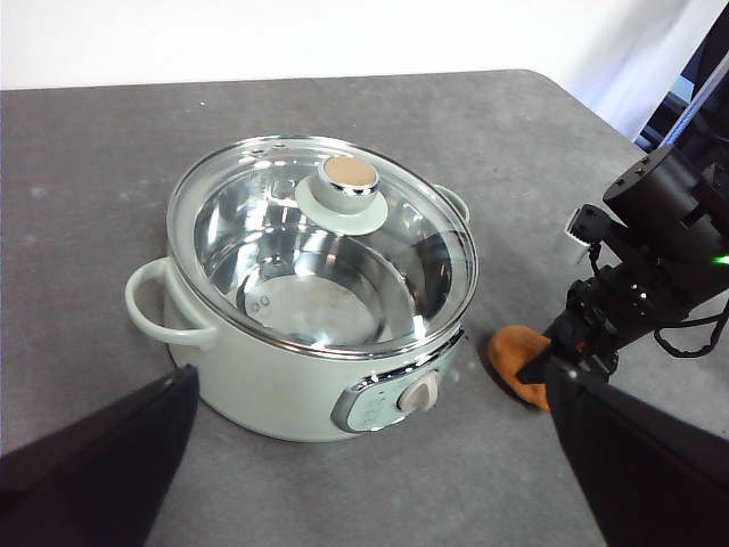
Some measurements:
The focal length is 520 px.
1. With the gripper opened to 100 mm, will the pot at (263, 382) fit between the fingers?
No.
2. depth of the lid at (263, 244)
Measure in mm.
About 484 mm.
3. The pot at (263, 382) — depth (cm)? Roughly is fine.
About 35 cm.
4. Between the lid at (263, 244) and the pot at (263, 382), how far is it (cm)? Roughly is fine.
About 17 cm.
